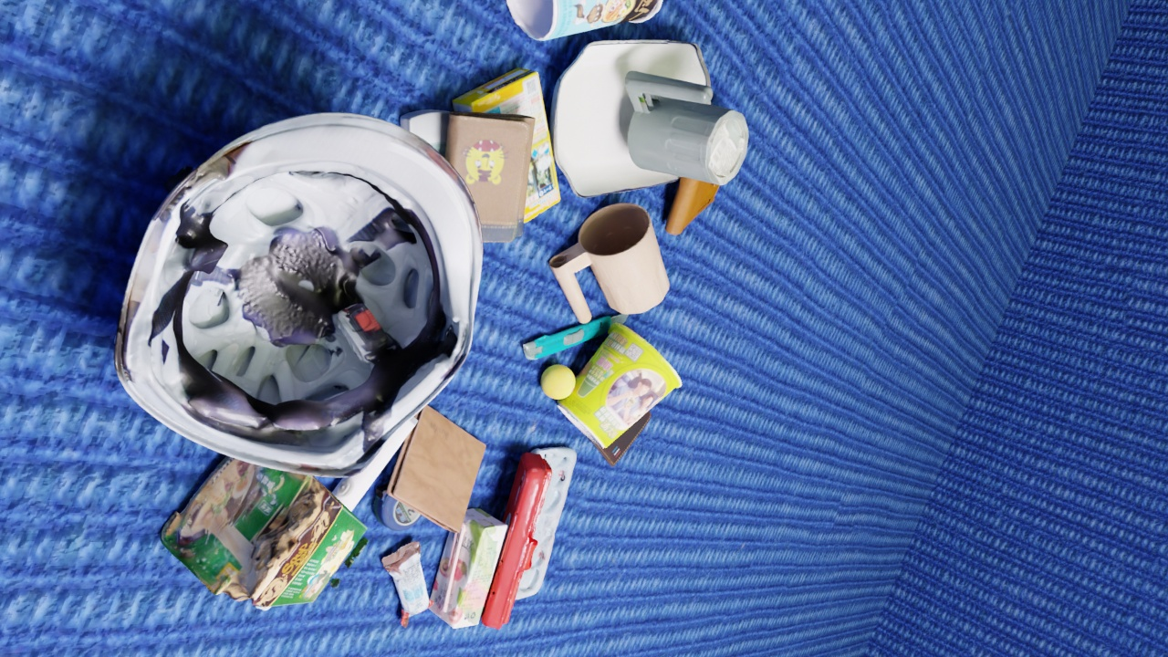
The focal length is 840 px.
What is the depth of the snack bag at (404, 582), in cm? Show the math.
Edge pixels: (401, 546), (421, 612)
Real size ≈ 7.5 cm
Size in the image = sqrt((421 - 401)^2 + (612 - 546)^2) = 69 px
Depth = focal length * real size / size in the image = 840 * 7.5 / 69 = 91.3 cm
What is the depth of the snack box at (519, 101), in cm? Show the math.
Edge pixels: (484, 82), (559, 202)
Real size ≈ 13.7 cm
Size in the image = sqrt((559 - 484)^2 + (202 - 82)^2) = 142 px
Depth = focal length * real size / size in the image = 840 * 13.7 / 142 = 81.0 cm
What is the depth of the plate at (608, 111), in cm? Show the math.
Edge pixels: (556, 86), (710, 85)
Real size ≈ 17.0 cm
Size in the image = sqrt((710 - 556)^2 + (86 - 85)^2) = 154 px
Depth = focal length * real size / size in the image = 840 * 17.0 / 154 = 92.7 cm
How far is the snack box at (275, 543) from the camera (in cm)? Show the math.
Edge pixels: (206, 478), (323, 589)
Real size ≈ 13.6 cm
Size in the image = sqrt((323 - 206)^2 + (589 - 478)^2) = 161 px
Depth = focal length * real size / size in the image = 840 * 13.6 / 161 = 71.0 cm
